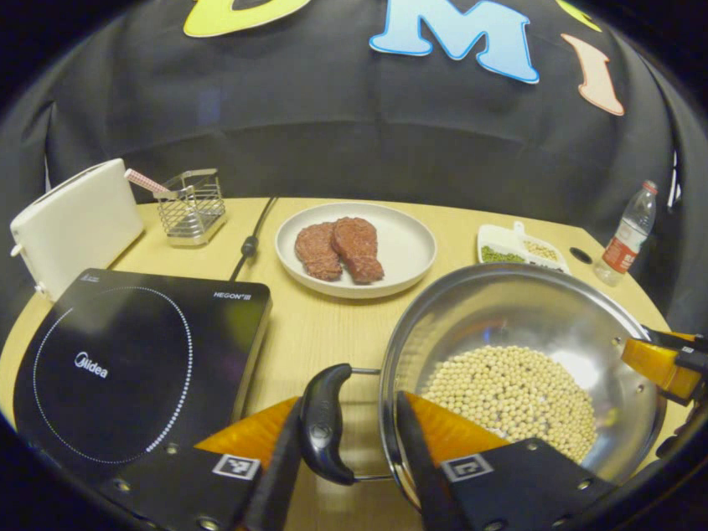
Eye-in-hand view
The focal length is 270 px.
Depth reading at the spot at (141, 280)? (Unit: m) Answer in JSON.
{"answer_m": 0.214}
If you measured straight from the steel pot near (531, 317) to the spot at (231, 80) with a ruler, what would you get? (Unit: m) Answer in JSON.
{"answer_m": 0.640}
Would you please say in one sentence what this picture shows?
The picture shows grippers with orange fingers at a metal pot of pale beans on a table, with an induction cooktop and a plate of meat-like food nearby.
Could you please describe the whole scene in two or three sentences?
A light wooden table holds a black Midea induction cooktop, a large metal pot containing pale round beans, and a white plate with two brown drumstick-shaped pieces of food. Towards the back are a white appliance that looks like a toaster, a small wire basket, a divided white dish and a plastic bottle with a red label. Dark fabric with colourful letters hangs behind the table, and black grippers with orange fingers reach in from the front.
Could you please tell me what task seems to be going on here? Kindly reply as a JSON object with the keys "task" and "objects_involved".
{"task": "gripping or handling a metal pot of beans", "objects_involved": ["gripper", "metal pot", "beans"]}
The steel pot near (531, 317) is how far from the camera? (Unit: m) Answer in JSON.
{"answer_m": 0.223}
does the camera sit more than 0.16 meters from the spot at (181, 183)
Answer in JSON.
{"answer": true}
